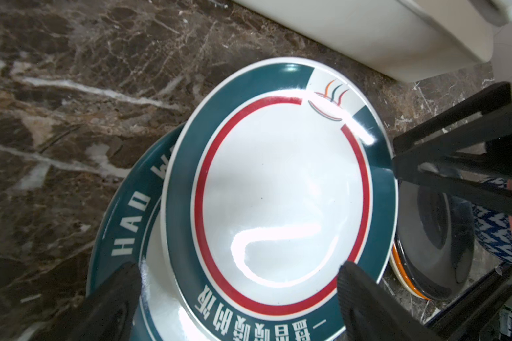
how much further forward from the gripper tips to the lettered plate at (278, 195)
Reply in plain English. The remaining forward travel before the fingers are even with the lettered plate at (278, 195) is 65 mm.
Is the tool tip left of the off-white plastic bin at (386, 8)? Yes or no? yes
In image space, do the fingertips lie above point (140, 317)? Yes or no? Yes.
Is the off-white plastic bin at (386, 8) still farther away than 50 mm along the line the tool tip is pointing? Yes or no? yes
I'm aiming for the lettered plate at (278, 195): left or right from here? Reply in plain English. Relative to the gripper, the lettered plate at (278, 195) is on the right.
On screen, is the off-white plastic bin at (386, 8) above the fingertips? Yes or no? Yes.
